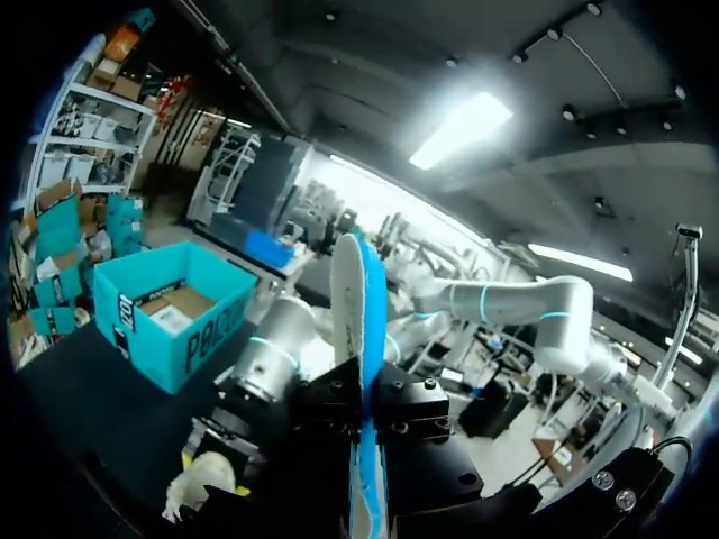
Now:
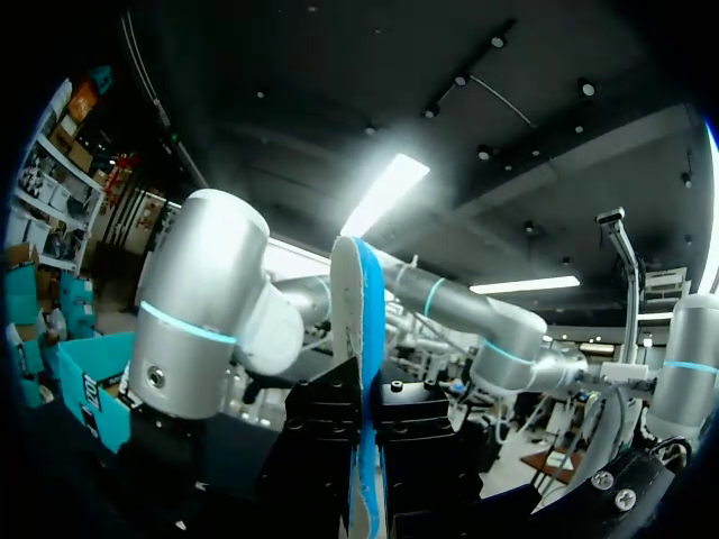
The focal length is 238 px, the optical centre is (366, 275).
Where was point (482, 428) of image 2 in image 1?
[505, 392]
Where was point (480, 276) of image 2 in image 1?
[540, 236]
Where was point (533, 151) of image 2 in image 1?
[618, 128]
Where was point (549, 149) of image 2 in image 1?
[635, 133]
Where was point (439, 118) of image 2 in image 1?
[527, 66]
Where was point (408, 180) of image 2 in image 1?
[487, 120]
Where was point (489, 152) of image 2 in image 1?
[574, 113]
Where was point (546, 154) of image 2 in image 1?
[631, 136]
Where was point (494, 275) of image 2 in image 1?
[554, 240]
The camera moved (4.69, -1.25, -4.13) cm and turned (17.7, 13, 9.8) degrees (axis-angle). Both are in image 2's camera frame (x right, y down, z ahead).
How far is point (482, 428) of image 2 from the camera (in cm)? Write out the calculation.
Same point in image 1: (505, 392)
Lens distortion: too large to triangulate
Depth ≈ 154.6 cm
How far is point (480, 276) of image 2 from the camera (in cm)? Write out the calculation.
Same point in image 1: (540, 236)
Lens distortion: too large to triangulate
Depth ≈ 428.6 cm
